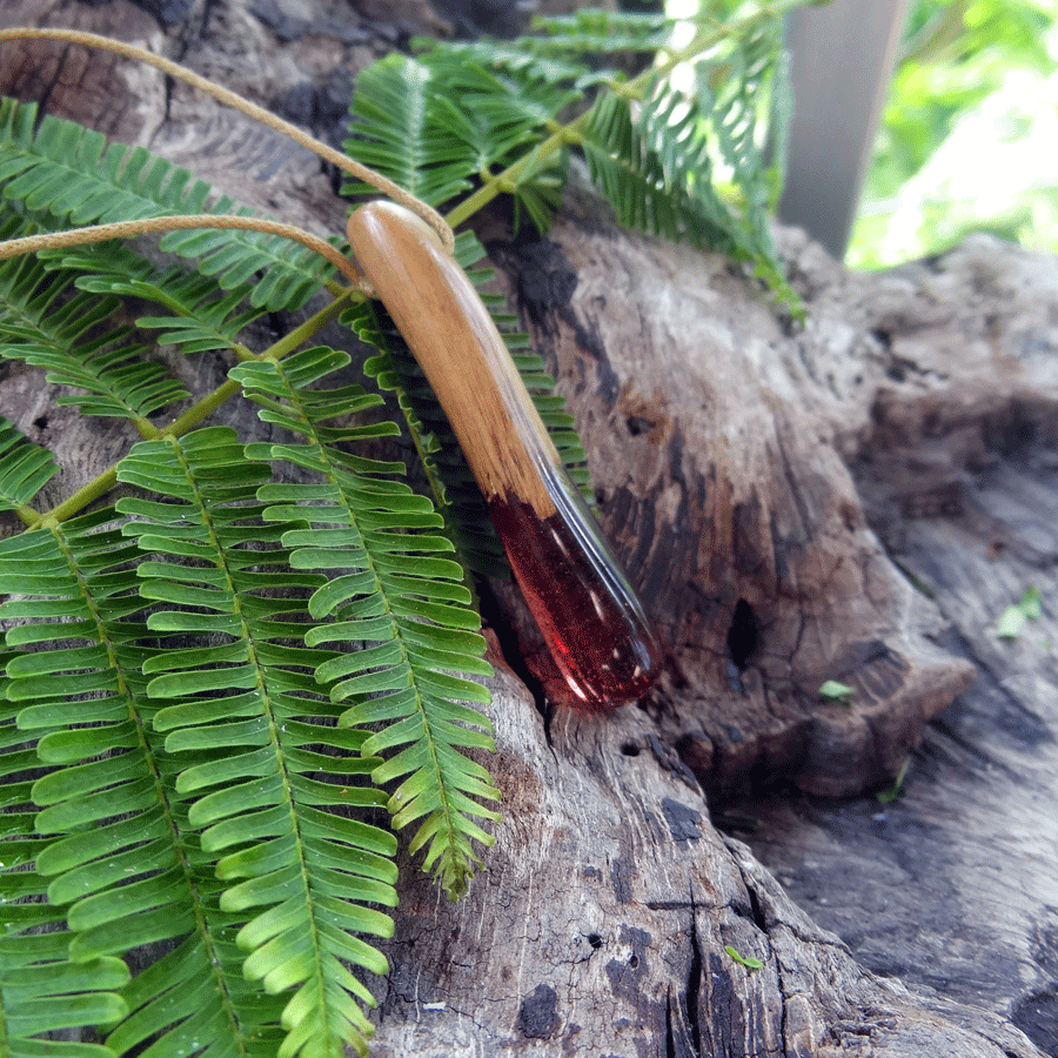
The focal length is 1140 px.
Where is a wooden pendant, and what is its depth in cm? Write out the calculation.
Position in the image: (510, 462)
Edge pixels: (380, 201), (634, 698)
Span in the image = √((634 − 380)² + (698 − 201)²) = 558 px
Physical span ≈ 5.9 cm
Distance from the camera = focal length × physical span / span in the image = 1140 × 5.9 / 558 = 12.1 cm
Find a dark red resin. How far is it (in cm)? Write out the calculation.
Position in the image: (578, 598)
Edge pixels: (522, 502), (630, 700)
Span in the image = √((630 − 522)² + (700 − 502)²) = 226 px
Physical span ≈ 2.4 cm
Distance from the camera = focal length × physical span / span in the image = 1140 × 2.4 / 226 = 12.1 cm
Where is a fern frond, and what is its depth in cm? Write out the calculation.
Position in the image: (381, 607)
Edge pixels: (292, 357), (470, 870)
Span in the image = √((470 − 292)² + (870 − 357)²) = 543 px
Physical span ≈ 5.1 cm
Distance from the camera = focal length × physical span / span in the image = 1140 × 5.1 / 543 = 10.7 cm
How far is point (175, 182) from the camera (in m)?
0.133
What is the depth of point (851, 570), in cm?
15.7
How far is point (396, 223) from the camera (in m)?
0.122
